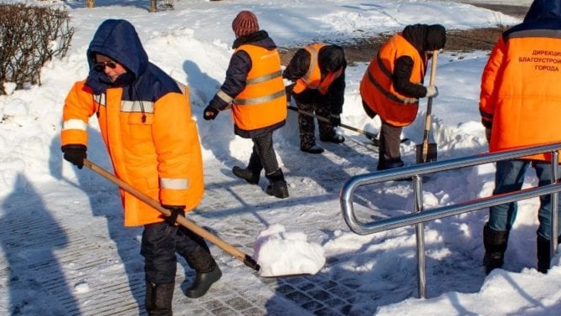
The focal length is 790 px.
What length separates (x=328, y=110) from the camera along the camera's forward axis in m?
8.87

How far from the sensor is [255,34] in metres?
7.01

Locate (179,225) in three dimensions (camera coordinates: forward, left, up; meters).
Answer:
(4.75, 0.61, -0.40)

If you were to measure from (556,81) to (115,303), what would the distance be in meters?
3.04

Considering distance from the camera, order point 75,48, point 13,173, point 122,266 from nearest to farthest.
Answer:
point 122,266 < point 13,173 < point 75,48

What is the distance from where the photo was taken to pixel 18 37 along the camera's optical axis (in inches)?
344

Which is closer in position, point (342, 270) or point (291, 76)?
point (342, 270)

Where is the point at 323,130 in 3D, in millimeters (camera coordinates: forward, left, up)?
(9017, -494, 316)

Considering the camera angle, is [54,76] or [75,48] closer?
[54,76]

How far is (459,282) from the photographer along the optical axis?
201 inches

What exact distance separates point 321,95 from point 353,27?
393 inches

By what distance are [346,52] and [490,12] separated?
21.5ft

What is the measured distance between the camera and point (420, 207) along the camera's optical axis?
4168 millimetres

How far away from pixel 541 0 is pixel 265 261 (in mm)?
2368

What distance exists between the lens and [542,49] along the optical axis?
4521 mm

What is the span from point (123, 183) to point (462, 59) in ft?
31.4

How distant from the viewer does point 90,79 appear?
178 inches

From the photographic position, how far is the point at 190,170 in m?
4.57

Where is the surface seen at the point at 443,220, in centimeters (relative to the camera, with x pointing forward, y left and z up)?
(595, -123, -47)

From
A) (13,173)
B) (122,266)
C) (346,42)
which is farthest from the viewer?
(346,42)

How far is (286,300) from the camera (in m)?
4.97

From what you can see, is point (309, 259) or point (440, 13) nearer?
point (309, 259)

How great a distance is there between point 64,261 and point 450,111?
15.1ft
